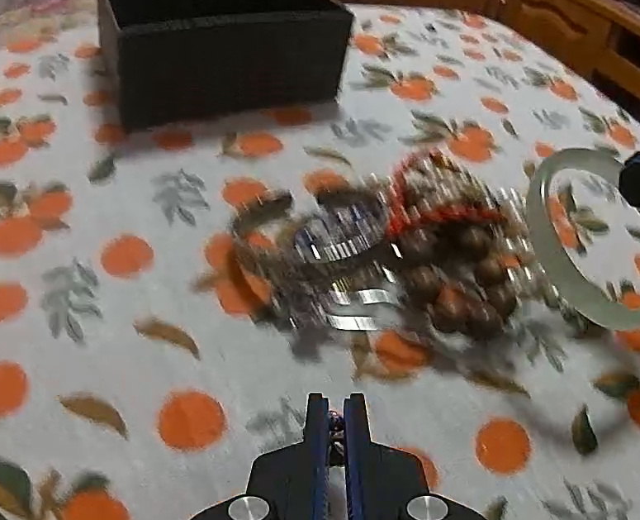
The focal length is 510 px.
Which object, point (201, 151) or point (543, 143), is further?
point (543, 143)

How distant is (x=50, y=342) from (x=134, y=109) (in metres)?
0.131

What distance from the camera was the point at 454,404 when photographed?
16.3 cm

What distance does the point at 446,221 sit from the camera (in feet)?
0.641

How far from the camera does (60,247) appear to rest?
0.608 ft

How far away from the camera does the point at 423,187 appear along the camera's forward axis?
21.5 cm

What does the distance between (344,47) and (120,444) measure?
22.8 centimetres

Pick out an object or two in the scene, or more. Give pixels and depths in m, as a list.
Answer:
- small flower-shaped ornament (335, 430): 0.112 m
- open black box (222, 44): 0.233 m

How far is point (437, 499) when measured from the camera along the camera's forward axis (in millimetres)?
76

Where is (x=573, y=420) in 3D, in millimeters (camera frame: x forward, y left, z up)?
(164, -93, -58)

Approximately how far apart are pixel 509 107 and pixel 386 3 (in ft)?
5.611

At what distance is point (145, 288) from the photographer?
17.8cm

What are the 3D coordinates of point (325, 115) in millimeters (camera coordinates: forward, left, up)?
(281, -3, 82)

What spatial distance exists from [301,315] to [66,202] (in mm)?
118

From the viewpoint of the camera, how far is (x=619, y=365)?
0.185 m

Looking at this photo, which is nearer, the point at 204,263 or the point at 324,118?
the point at 204,263

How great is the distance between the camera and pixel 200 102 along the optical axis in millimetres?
252

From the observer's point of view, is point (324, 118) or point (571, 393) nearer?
point (571, 393)
